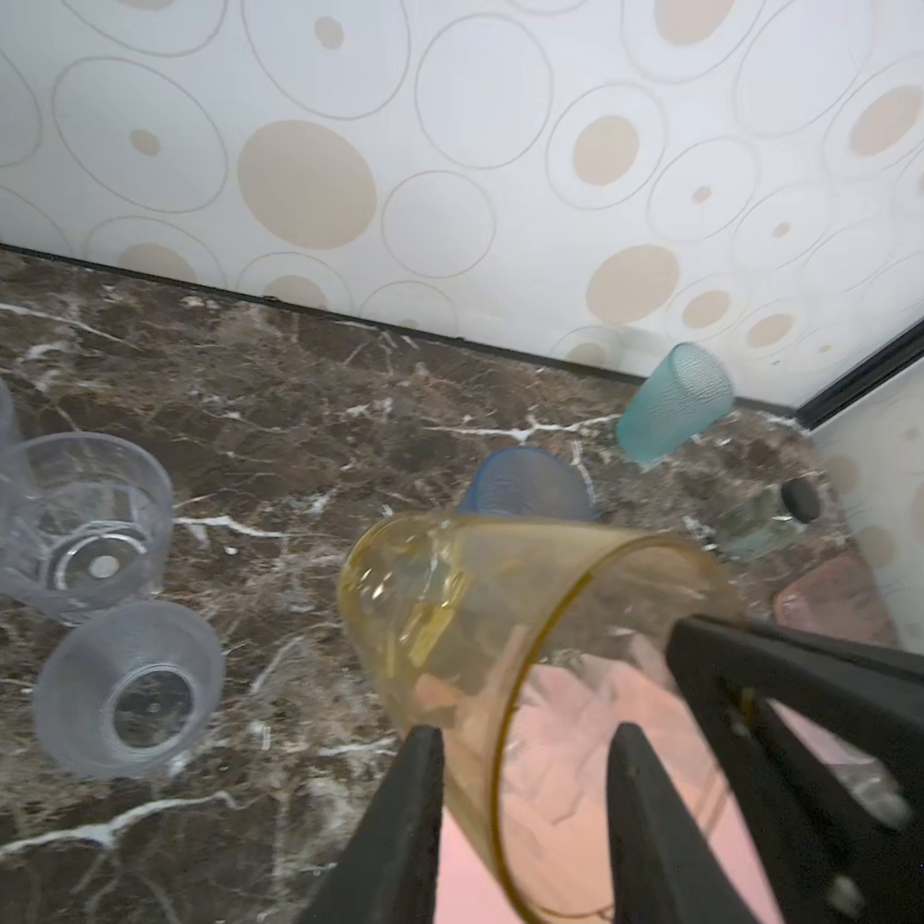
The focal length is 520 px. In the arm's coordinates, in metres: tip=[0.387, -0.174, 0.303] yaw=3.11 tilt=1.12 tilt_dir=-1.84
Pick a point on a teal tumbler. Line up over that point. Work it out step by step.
Teal tumbler: pixel (684, 399)
Where the gripper would land: (489, 769)
Error right in the image ≈ 0.265 m
Error up in the image ≈ 0.317 m
Image right, in the arm's axes = (cos(yaw), sin(yaw)) = (cos(3.11), sin(3.11)) = (-1.000, 0.032)
Image up, in the arm's axes = (-sin(yaw), cos(yaw)) = (-0.032, -1.000)
Move = error right × image right + error up × image up = 0.265 × (-1.000, 0.032) + 0.317 × (-0.032, -1.000) = (-0.275, -0.309) m
Target = tip + move = (0.387, -0.174) + (-0.275, -0.309) = (0.112, -0.483) m
Length of the move = √((-0.275)² + (-0.309)²) = 0.414 m
Already lined up (within 0.02 m)? 0.414 ≥ 0.02, so no
